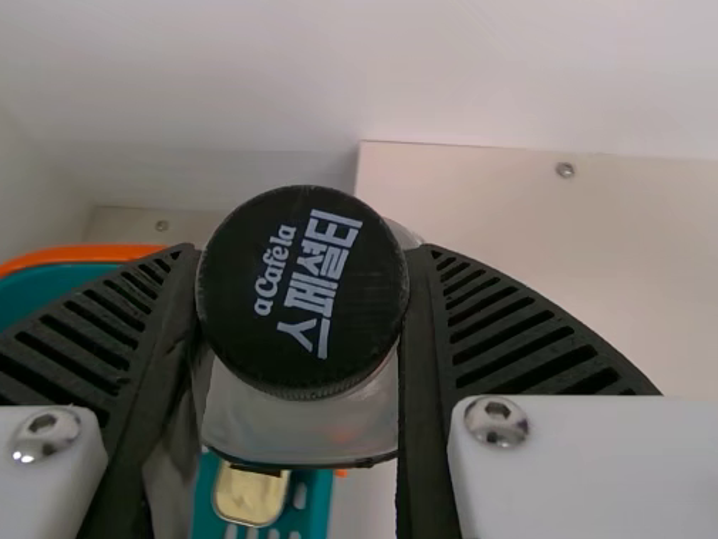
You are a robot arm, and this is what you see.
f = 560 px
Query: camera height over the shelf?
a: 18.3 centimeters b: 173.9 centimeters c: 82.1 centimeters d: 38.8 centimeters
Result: d
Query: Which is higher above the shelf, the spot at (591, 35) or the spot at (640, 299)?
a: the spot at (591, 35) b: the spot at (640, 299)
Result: a
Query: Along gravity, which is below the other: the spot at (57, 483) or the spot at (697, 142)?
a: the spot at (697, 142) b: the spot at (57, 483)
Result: a
